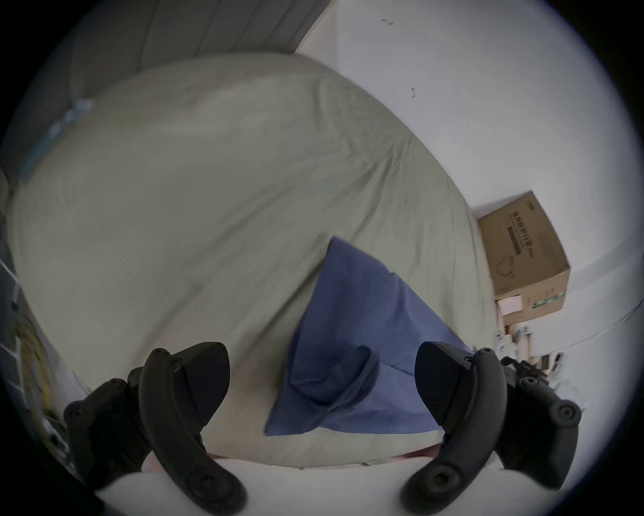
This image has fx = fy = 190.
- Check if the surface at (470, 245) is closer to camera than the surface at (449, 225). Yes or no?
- no
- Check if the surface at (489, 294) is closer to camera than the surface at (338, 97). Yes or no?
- no
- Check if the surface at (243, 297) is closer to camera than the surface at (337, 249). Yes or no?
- yes
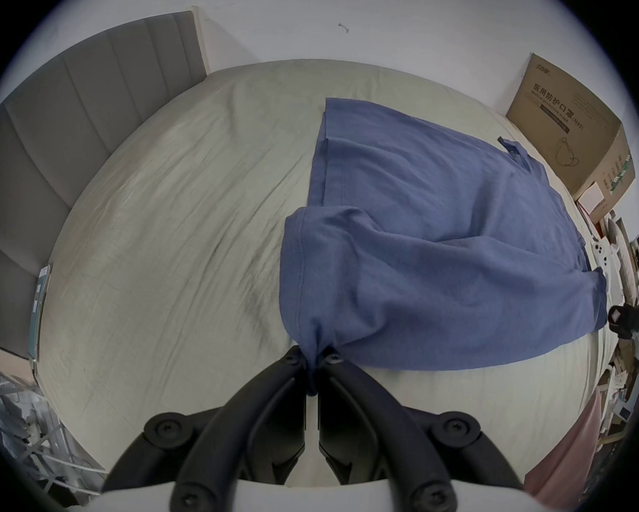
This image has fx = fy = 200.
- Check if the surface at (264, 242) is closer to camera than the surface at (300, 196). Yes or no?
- yes
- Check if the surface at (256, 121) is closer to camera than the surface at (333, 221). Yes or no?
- no
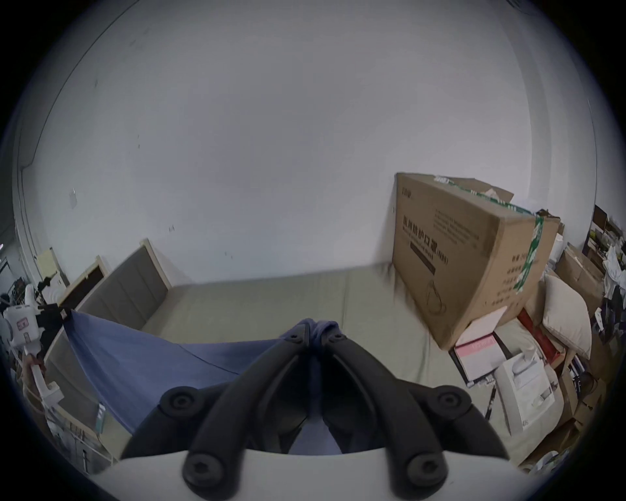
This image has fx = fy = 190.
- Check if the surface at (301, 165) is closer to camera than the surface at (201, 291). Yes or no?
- yes
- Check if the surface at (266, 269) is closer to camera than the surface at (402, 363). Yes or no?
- no
